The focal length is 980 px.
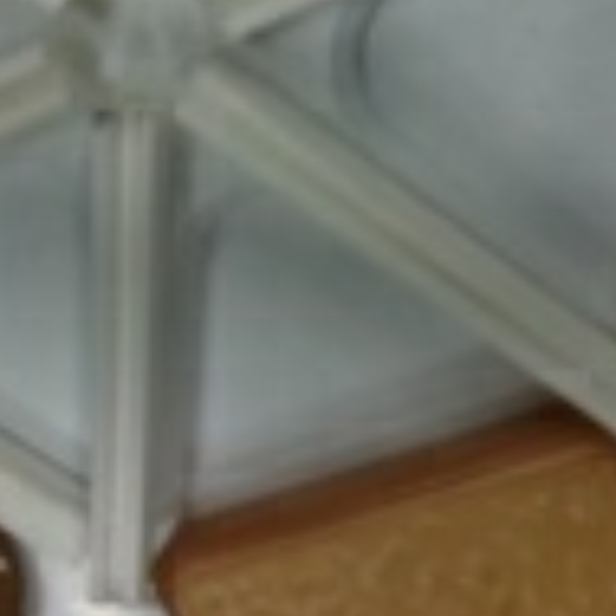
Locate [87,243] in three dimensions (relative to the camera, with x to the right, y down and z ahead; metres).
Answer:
(-0.034, -0.010, 0.151)

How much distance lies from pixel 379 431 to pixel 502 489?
0.023m

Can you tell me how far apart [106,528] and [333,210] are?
64mm

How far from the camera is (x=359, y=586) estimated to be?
156 mm

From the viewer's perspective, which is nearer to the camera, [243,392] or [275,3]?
[275,3]

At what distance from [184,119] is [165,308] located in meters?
0.032

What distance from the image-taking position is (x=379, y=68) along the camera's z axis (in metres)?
0.137

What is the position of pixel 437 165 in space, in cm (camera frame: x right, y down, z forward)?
(1.9, -2.1, 14.1)

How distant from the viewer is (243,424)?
0.164m

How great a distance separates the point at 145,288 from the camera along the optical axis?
0.135m

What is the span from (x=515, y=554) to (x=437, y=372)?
1.19 inches

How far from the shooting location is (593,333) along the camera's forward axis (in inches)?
5.43

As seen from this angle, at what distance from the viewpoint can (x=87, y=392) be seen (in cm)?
16.2

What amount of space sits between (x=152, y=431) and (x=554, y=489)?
61 mm

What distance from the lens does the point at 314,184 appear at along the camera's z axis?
126 mm

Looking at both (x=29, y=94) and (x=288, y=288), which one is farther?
(x=288, y=288)

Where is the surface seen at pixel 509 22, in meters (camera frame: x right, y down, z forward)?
(0.027, -0.038, 0.133)

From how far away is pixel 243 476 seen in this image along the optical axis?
0.551 feet

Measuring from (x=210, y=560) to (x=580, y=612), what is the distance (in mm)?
59

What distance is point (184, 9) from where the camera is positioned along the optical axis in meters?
0.129
